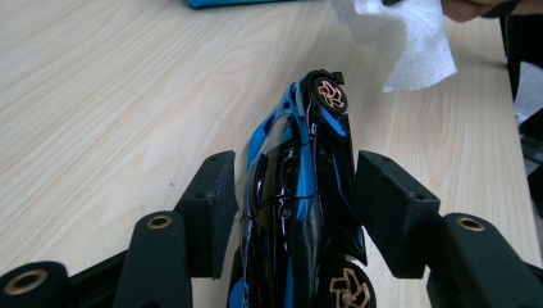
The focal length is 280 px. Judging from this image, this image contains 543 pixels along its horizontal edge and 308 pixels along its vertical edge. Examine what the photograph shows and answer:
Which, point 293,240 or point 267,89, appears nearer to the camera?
point 293,240

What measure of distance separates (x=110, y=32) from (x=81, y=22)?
0.097 ft

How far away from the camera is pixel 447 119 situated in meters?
0.232

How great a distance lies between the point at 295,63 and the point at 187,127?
0.373 feet

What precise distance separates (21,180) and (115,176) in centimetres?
5.0

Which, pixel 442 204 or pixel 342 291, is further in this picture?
pixel 442 204

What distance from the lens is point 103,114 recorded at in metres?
0.190

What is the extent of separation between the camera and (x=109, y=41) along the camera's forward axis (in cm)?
23.2

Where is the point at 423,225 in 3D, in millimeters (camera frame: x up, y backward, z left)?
(-17, -65, -36)

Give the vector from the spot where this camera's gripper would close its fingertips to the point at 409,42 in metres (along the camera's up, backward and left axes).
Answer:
(0.070, -0.041, -0.068)

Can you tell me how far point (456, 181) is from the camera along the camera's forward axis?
198mm

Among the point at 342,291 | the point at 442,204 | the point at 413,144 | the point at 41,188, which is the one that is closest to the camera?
the point at 342,291

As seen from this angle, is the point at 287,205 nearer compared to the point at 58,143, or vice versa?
the point at 287,205

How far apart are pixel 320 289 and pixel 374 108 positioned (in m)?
0.186

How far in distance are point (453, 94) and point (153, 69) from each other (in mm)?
263

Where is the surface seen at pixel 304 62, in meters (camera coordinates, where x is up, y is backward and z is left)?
(0.082, -0.249, -0.029)

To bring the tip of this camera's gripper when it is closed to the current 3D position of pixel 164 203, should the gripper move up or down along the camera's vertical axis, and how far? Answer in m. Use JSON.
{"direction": "down", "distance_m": 0.021}

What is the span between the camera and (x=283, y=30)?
272 millimetres

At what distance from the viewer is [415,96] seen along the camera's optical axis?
0.243 metres

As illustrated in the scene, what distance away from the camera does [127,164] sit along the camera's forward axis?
6.77 inches

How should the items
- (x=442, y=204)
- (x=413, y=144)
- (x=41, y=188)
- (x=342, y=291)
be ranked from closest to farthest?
(x=342, y=291), (x=41, y=188), (x=442, y=204), (x=413, y=144)

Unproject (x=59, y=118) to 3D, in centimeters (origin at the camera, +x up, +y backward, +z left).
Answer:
(2.4, -18.4, 14.2)

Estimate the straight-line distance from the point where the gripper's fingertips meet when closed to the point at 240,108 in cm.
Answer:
11.0

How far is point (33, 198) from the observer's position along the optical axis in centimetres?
15.4

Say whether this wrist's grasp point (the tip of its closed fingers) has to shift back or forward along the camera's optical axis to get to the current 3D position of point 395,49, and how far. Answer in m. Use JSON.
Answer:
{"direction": "forward", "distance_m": 0.048}

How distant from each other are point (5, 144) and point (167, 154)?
9.6 centimetres

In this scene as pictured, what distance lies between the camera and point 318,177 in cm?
8.7
